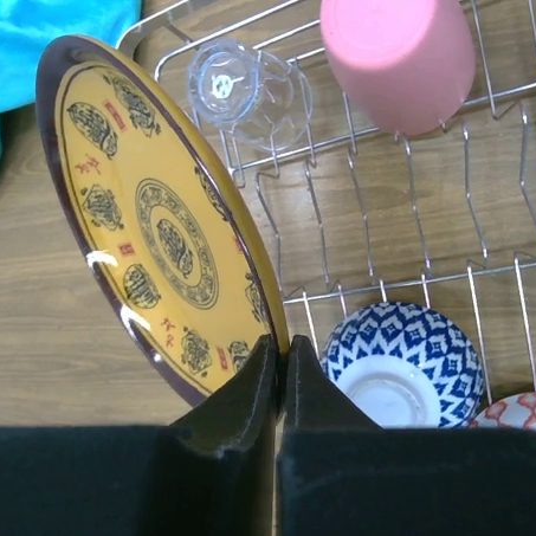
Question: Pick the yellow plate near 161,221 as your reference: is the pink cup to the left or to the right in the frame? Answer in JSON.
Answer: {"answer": "right"}

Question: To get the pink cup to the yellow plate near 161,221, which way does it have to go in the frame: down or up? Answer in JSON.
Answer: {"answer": "down"}

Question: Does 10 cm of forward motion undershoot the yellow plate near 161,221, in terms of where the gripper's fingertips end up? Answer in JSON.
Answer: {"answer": false}

